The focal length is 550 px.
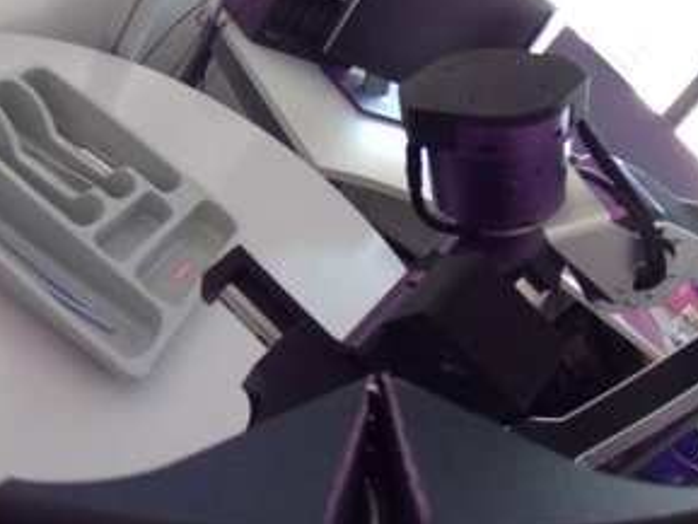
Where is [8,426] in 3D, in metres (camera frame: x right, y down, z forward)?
(-0.259, 0.123, 0.344)

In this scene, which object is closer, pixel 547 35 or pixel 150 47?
pixel 150 47

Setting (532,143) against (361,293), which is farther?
(361,293)

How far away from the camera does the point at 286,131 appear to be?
1056mm

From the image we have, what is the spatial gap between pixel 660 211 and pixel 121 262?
1.571 feet

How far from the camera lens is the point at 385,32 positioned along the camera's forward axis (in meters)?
1.198

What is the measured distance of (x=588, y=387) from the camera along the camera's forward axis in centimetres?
183.8

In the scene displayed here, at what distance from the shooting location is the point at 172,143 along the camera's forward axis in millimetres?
749

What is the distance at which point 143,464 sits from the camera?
15.61 inches

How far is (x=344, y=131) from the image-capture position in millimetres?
1186

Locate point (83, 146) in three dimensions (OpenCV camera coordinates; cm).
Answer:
(-33.0, -14.3, 61.2)

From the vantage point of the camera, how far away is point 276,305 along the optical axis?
19.5 cm

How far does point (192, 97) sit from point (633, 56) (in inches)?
81.04

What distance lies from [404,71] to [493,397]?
129.2 cm

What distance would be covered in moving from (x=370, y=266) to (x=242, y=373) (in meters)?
0.339

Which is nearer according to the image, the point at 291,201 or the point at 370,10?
the point at 291,201

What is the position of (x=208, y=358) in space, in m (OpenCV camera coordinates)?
(-0.137, 0.094, 0.519)

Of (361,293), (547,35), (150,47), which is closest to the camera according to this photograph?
(361,293)

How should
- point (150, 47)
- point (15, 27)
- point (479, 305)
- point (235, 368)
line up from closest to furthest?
1. point (479, 305)
2. point (235, 368)
3. point (15, 27)
4. point (150, 47)

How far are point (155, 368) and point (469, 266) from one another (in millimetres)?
393

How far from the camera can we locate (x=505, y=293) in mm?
155

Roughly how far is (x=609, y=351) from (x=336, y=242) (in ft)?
4.609

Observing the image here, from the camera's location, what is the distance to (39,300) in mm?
395
